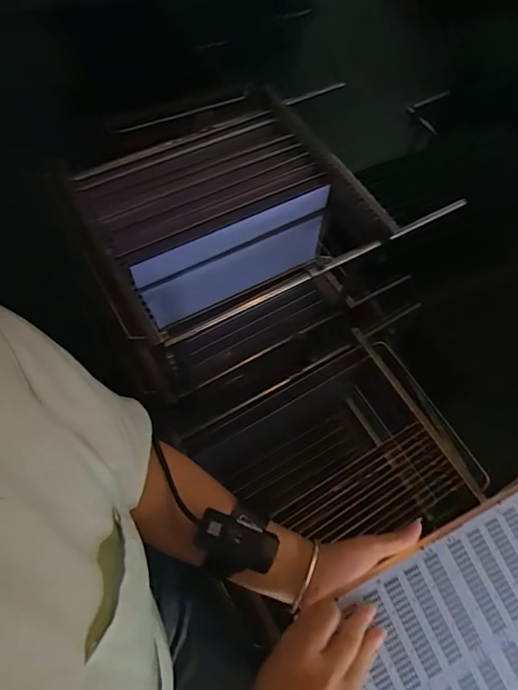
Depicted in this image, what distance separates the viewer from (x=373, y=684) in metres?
0.411

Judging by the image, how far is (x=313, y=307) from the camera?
0.952m

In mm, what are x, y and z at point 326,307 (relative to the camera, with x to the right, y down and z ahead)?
(140, -78, 956)

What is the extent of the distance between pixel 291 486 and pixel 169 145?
0.743 m

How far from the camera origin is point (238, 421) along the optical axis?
0.848m

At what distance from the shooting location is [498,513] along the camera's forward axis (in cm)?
47.7

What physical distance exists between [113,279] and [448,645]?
22.71 inches

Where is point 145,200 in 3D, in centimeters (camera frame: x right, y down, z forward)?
(-18.0, -23.0, 73.3)

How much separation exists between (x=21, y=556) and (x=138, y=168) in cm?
66.0

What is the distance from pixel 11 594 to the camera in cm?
22.4

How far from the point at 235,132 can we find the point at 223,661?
80.6 cm

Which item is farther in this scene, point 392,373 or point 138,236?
point 392,373

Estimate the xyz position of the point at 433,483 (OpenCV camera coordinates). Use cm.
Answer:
(31.6, 24.9, 83.2)

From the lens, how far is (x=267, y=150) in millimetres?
798

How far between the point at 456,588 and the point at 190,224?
588 millimetres

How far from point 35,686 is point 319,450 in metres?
0.877

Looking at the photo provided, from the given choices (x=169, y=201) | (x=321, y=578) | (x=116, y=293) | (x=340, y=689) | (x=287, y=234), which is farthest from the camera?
(x=287, y=234)

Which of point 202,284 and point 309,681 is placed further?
point 202,284

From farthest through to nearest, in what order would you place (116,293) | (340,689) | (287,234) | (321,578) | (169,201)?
(287,234) > (169,201) > (116,293) > (321,578) > (340,689)

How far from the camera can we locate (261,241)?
0.808 m

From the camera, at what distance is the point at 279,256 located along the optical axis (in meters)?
0.866

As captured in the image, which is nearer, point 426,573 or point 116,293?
point 426,573

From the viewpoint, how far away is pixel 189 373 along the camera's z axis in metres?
0.852
